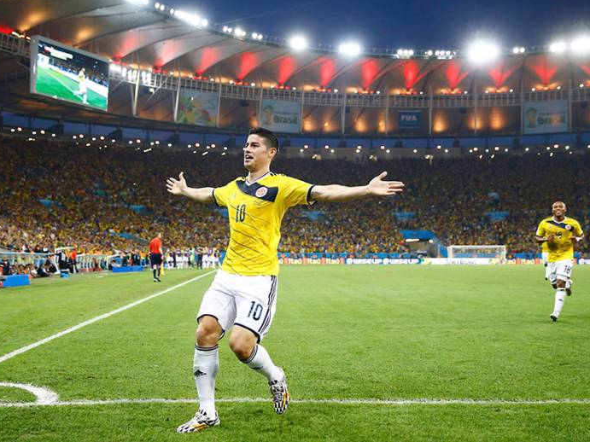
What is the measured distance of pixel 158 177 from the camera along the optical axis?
5577 cm

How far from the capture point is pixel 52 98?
35.4 metres

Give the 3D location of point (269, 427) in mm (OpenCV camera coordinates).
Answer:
(-190, 1528, 4026)

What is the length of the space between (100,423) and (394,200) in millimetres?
58171

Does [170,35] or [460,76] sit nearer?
[170,35]

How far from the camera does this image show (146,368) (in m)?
6.01

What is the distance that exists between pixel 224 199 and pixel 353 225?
5138 cm

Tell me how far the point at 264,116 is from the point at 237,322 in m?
53.0

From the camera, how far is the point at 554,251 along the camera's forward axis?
10915mm

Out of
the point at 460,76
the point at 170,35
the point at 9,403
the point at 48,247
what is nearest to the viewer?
the point at 9,403

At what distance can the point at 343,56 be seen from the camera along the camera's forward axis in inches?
2230

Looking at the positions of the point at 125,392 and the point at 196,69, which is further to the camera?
the point at 196,69

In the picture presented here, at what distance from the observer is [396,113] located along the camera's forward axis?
62.5 meters

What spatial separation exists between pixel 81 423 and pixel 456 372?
12.4ft

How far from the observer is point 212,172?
58.7 metres

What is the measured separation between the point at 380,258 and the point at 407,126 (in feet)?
63.3

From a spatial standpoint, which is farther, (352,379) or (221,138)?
(221,138)

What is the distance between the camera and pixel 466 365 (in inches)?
244

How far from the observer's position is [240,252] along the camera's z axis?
4569 millimetres

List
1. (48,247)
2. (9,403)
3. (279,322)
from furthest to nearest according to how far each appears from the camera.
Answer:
1. (48,247)
2. (279,322)
3. (9,403)

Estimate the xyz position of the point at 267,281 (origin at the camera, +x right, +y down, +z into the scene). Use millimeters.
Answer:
(-226, 495, 4488)

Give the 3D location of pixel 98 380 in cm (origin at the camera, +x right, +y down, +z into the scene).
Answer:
(-196, 160, 538)

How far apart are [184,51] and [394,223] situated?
2651 cm
